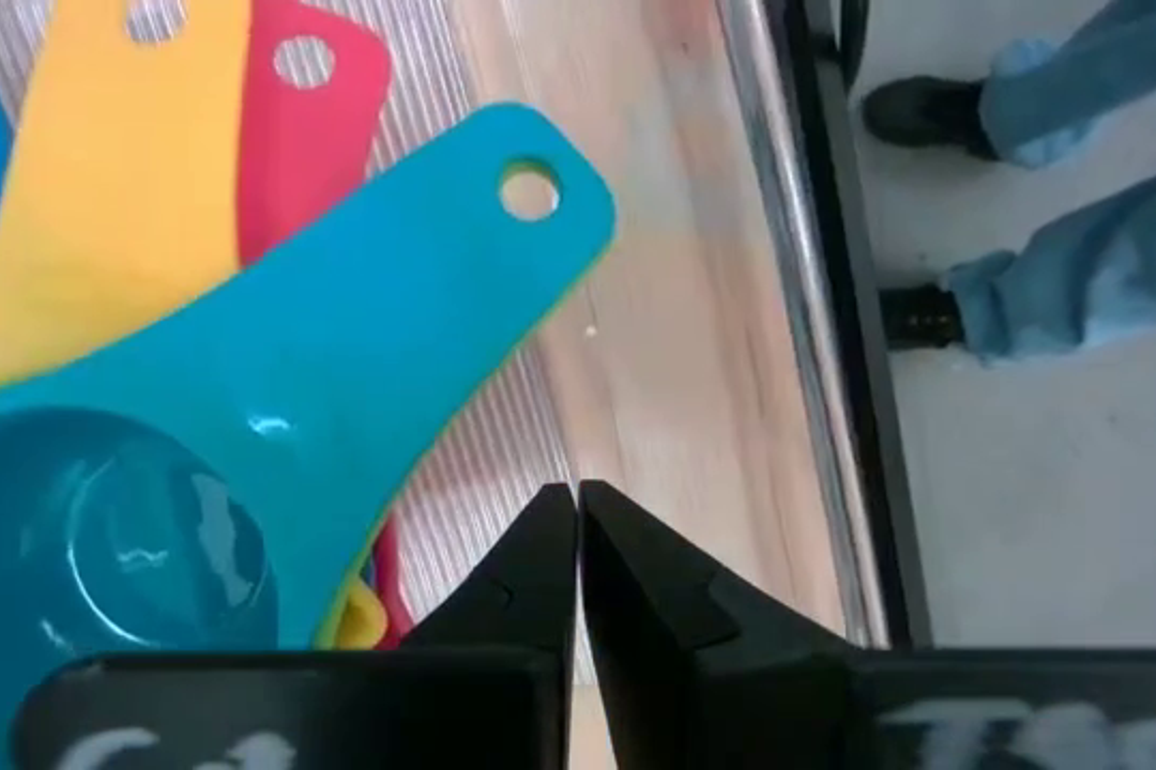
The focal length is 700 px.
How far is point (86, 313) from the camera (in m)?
0.103
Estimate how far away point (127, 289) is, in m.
0.104
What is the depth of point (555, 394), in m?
0.174
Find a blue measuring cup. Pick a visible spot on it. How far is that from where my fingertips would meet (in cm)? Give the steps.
Where the fingertips would meet: pixel (574, 512), depth ≈ 11.0 cm
Blue measuring cup: pixel (300, 381), depth ≈ 10.1 cm
Ahead = object depth - fingertip depth = 10.1 - 11.0 = -0.9 cm
Right of the fingertips ≈ -4.0 cm
Down from the fingertips ≈ -2.0 cm
Distance = √(ahead² + right² + down²) = √((-0.9)² + (-4.0)² + (-2.0)²) = 4.6 cm
